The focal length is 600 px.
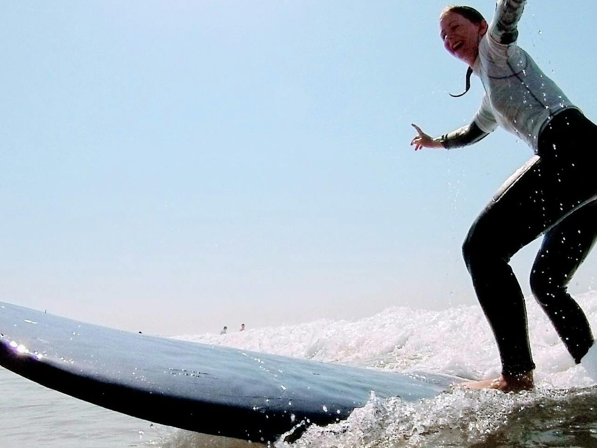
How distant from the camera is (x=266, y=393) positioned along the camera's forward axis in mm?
2206

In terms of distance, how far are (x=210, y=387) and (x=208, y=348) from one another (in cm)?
96

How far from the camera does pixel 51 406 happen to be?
15.2 feet

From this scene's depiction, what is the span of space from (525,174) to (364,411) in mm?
1309

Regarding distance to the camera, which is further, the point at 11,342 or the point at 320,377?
the point at 320,377

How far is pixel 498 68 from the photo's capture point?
108 inches

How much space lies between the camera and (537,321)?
565cm

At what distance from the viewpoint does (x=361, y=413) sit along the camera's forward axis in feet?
7.36

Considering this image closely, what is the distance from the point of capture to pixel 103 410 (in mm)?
4192

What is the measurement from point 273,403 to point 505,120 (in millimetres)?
1785

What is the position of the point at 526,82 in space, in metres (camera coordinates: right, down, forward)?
(1.08, -0.67, 2.73)

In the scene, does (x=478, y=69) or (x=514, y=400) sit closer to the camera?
(x=514, y=400)

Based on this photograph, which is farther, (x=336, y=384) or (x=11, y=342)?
(x=336, y=384)

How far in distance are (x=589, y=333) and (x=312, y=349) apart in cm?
628

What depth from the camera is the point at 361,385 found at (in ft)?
9.09

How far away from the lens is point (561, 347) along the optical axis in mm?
3786

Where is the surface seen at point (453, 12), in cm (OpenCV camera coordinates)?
(77, -105, 287)

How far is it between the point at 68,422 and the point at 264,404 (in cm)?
212

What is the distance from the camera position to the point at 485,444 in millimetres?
1943

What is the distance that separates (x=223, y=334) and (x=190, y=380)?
22.1m

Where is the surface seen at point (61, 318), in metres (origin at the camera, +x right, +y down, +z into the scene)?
(-1.09, 0.43, 2.87)

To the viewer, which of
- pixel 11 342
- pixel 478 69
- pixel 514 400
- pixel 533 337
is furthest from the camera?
pixel 533 337

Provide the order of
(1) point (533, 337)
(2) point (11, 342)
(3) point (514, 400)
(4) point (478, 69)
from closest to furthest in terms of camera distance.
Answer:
(2) point (11, 342), (3) point (514, 400), (4) point (478, 69), (1) point (533, 337)
